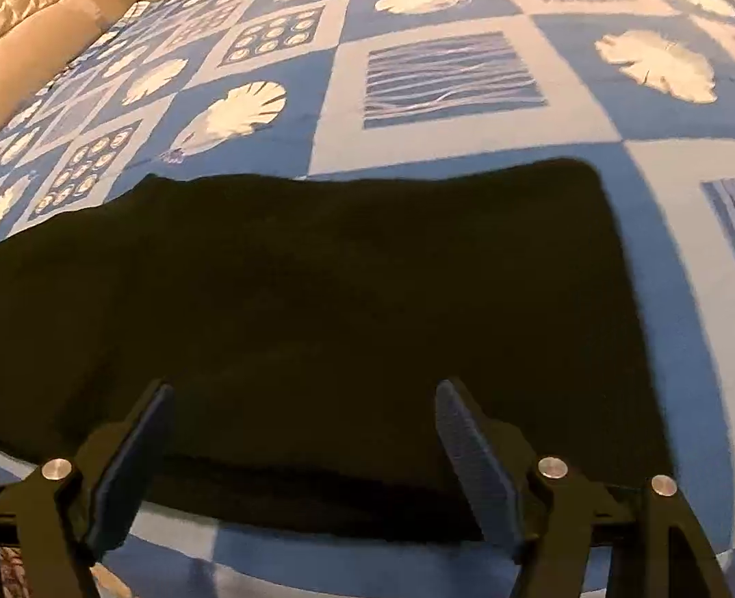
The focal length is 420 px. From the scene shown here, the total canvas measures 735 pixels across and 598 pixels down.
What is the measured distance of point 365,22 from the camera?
17.79 inches

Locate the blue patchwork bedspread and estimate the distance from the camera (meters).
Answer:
(443, 71), 0.327 meters

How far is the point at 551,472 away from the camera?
76mm

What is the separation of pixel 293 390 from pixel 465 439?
3.90 inches

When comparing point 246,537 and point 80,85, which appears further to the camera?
point 80,85

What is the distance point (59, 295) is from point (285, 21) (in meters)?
0.527

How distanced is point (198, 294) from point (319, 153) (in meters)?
0.142

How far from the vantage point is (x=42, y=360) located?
0.225 meters

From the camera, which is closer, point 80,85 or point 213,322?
point 213,322

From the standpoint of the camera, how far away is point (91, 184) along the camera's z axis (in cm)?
39.0

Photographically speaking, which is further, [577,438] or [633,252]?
[633,252]

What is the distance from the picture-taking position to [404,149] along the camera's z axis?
10.89 inches

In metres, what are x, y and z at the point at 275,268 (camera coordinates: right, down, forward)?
(-0.049, -0.016, 0.219)

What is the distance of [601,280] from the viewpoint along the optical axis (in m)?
0.177

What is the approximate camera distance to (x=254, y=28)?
557mm

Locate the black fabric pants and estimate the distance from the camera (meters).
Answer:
(306, 311), 0.202 meters

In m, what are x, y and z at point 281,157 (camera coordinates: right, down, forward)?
(-0.065, -0.109, 0.307)

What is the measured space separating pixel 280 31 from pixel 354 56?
0.208 metres

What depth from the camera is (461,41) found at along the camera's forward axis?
0.356 metres
